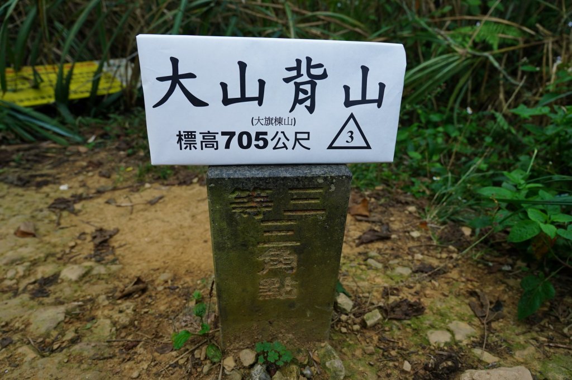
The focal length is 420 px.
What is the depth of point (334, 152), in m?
0.400
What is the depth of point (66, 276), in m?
0.593
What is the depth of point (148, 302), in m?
0.557
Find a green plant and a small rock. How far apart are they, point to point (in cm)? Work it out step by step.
Green plant: pixel (204, 326), depth ~ 47.1 cm
Small rock: pixel (46, 319), depth ~ 51.1 cm
Offset in the image plane ~ 19.9 cm
Depth offset = 51.1 - 47.1 = 4.0 cm
Distance = sqrt(offset in the image plane**2 + depth offset**2) = sqrt(19.9**2 + 4.0**2) = 20.3 cm
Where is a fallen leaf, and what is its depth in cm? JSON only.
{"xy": [404, 309], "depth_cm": 54.3}
